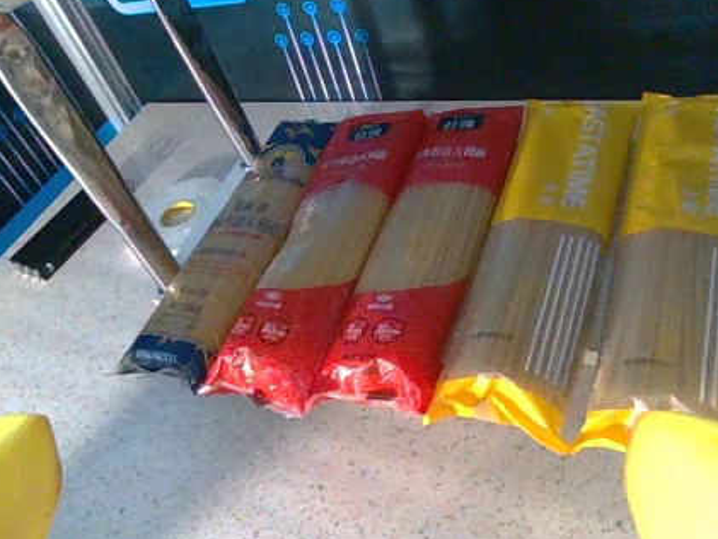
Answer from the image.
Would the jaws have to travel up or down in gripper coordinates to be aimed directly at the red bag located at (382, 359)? Down.
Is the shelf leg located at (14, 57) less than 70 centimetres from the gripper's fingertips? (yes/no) Yes.
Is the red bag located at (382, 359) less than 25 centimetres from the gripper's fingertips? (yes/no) No.
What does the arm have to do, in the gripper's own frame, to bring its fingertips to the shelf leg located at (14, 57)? 20.1 centimetres to the left, then 3.2 centimetres down, then 34.4 centimetres forward.
